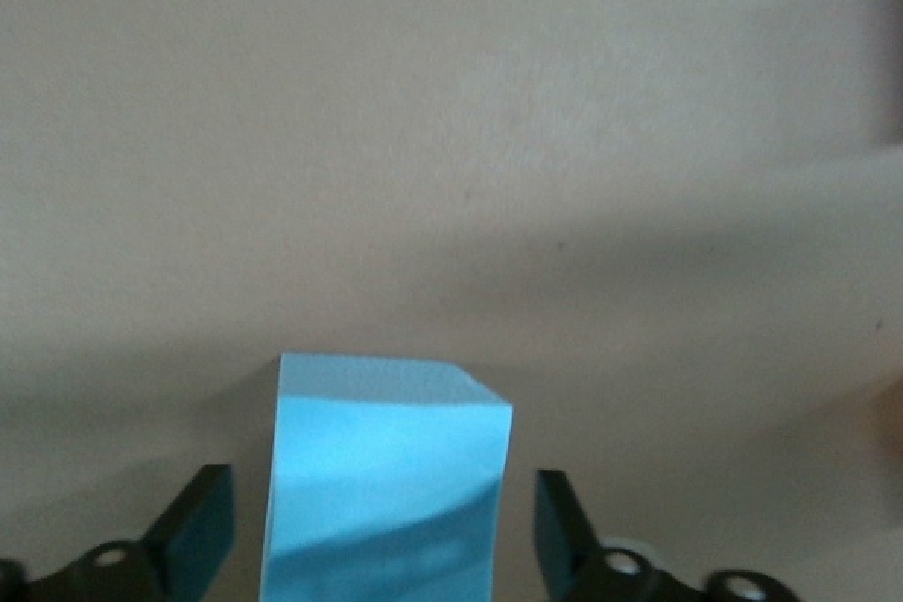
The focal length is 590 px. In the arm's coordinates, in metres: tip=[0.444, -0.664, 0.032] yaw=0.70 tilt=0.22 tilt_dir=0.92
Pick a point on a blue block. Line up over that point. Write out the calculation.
Blue block: at (388, 470)
Where the gripper would land: (384, 510)
Offset right in the image ~ -0.002 m
Offset up in the image ~ 0.020 m
Image right, in the arm's axes = (cos(yaw), sin(yaw)) = (cos(0.70), sin(0.70)) = (0.765, 0.644)
Image up, in the arm's axes = (-sin(yaw), cos(yaw)) = (-0.644, 0.765)
Move = offset right * image right + offset up * image up = -0.002 * (0.765, 0.644) + 0.020 * (-0.644, 0.765) = (-0.014, 0.014) m
New position = tip + move = (0.444, -0.664) + (-0.014, 0.014) = (0.430, -0.650) m
Length of the move = sqrt((-0.014)**2 + 0.014**2) = 0.01980 m
Lined up before the move (within 0.02 m)? 0.01980 < 0.02, so yes
